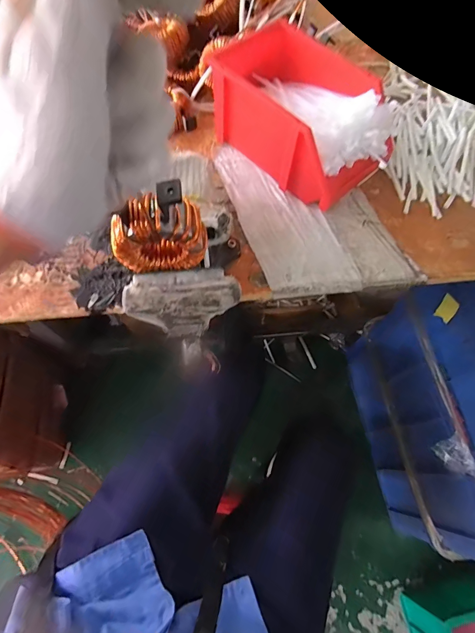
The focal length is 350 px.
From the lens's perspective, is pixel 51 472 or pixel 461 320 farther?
pixel 51 472

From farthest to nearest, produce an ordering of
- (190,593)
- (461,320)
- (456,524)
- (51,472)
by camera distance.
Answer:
1. (51,472)
2. (456,524)
3. (461,320)
4. (190,593)

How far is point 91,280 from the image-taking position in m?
0.449

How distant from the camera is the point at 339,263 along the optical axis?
1.546ft

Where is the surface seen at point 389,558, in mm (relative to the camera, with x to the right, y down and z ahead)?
(435, 694, 988)

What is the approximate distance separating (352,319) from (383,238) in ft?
2.303

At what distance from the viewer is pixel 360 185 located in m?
0.526

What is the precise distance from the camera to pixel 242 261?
469mm

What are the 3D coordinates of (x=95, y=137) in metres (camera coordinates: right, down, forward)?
(-0.063, -0.080, 0.155)

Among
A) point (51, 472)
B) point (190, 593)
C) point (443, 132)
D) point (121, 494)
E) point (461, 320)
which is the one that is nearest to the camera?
point (190, 593)

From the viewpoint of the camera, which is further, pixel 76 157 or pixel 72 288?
pixel 72 288

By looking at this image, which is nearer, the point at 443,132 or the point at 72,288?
the point at 72,288

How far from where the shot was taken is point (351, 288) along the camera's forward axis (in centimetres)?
46.3

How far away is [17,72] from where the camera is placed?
137 mm

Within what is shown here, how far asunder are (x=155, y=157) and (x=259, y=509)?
0.519 m

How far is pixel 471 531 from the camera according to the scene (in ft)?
2.232

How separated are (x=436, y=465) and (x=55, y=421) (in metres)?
0.989

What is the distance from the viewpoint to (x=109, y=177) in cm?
19.4

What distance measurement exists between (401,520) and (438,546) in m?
0.230

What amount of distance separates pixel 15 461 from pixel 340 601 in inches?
36.57

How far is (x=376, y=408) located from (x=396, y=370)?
19.3 cm

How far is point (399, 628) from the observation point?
928mm

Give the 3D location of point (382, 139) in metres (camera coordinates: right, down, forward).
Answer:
(0.185, -0.226, 0.441)
